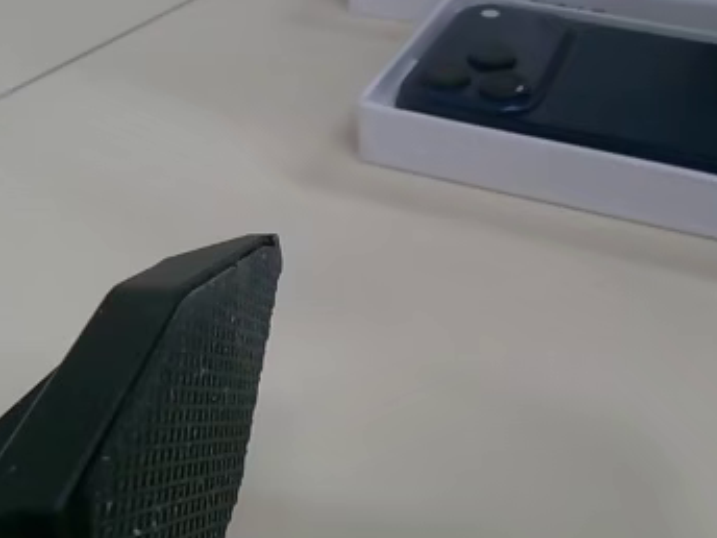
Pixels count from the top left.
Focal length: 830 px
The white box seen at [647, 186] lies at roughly 224 mm from the camera.
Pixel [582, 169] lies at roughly 230 mm from the camera.
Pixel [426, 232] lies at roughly 234 mm from the camera.
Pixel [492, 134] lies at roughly 235 mm from the camera.
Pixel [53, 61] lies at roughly 319 mm from the camera.
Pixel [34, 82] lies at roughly 307 mm from the camera.
